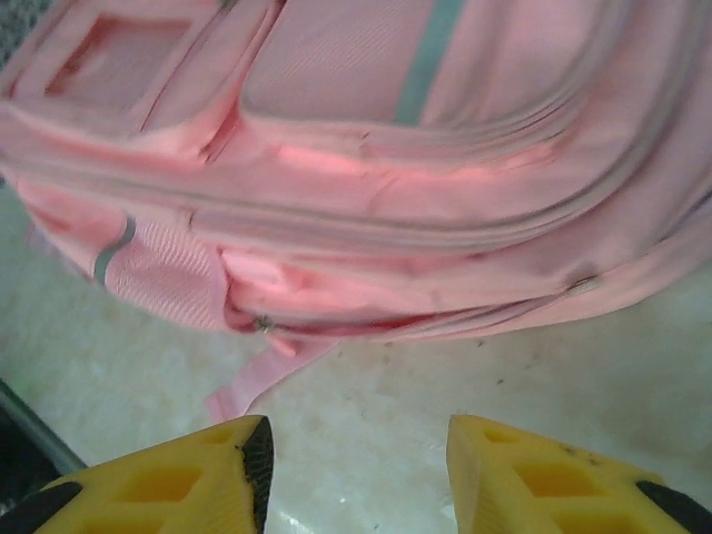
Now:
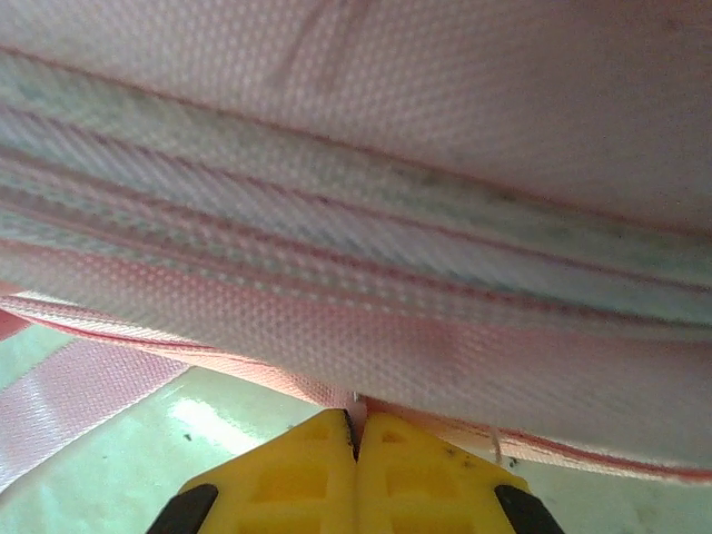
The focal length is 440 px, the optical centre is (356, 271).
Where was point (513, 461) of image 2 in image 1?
[480, 341]
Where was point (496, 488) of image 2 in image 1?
on the gripper
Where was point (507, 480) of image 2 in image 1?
on the gripper
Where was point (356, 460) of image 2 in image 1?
on the gripper
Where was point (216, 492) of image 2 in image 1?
on the gripper
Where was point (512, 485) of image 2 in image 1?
on the gripper
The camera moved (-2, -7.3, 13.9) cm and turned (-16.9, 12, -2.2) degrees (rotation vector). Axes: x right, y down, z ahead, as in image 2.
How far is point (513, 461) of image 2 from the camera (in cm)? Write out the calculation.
Same point in image 1: (480, 341)
Lens distortion: small
Without the rotation = (480, 341) rotated by (16.9, -12, 2.2) degrees = (384, 212)
Parallax in y = 212 - 461 = -249 px
Pixels from centre = 212 - 271 = -59 px
Depth = (focal length × move down - pixels from centre × move ahead) / parallax = (440 × (-7.3) - (-59) × 13.9) / (-249) = (-3212 - (-820.1)) / (-249) = -2391.9 / (-249) = 9.6 cm
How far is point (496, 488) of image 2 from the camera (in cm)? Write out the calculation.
Same point in image 1: it moves with the camera, so can't triangulate
Depth ≈ 6.2 cm
